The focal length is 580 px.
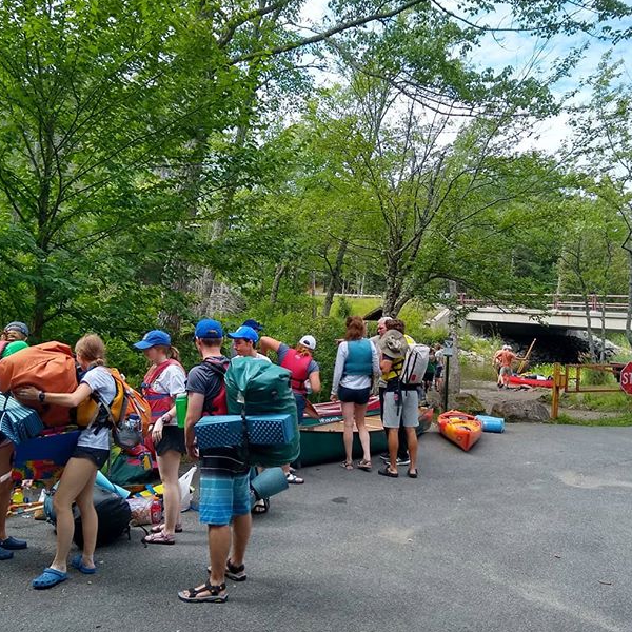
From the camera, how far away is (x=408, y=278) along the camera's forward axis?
12.7m

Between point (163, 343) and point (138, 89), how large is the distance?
3095mm

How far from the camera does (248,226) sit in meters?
7.92

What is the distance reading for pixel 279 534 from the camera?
4.83m

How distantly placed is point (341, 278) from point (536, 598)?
1875cm

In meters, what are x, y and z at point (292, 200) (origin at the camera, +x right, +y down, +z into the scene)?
(-0.56, -2.72, 13.58)

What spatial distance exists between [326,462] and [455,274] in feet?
21.1

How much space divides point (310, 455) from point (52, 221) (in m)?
4.07

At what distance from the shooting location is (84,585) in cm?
364

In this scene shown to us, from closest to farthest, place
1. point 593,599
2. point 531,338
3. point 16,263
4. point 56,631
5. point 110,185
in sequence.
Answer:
point 56,631 → point 593,599 → point 16,263 → point 110,185 → point 531,338

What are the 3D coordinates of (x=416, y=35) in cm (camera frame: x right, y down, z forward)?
(186, -520, 1067)

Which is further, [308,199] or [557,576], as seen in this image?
[308,199]

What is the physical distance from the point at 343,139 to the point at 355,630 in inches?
378

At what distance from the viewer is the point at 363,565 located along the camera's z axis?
423 centimetres

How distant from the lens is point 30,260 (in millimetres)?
5649

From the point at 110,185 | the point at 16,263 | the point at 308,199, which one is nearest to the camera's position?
the point at 16,263

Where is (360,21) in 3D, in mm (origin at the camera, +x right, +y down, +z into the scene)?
(873, -5741, 11231)

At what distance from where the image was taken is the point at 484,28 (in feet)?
34.9

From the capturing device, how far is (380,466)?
736 centimetres

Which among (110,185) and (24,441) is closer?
(24,441)

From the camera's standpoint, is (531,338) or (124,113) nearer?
(124,113)

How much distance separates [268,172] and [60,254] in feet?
8.98

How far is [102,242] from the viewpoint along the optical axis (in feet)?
21.5
